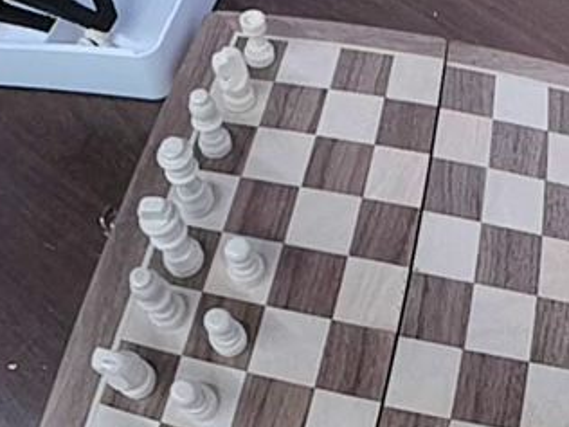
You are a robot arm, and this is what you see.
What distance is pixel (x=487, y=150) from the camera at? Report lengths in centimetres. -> 29.2
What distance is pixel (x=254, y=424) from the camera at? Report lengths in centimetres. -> 24.0
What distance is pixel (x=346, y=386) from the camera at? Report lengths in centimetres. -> 24.4
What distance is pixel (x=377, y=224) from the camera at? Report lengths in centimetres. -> 27.8
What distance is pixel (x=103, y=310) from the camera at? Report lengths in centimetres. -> 27.2
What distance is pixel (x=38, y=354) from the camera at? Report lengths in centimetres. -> 29.0
